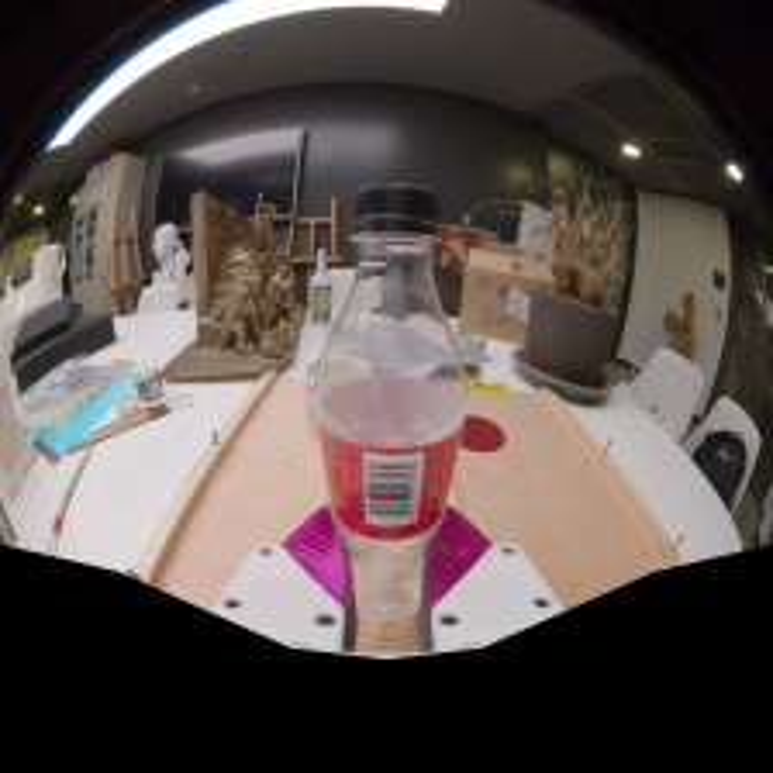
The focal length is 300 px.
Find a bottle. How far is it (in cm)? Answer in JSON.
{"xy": [391, 395], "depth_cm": 7.9}
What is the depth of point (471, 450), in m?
0.39
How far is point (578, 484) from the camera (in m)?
0.33
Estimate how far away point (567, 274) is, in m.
0.54
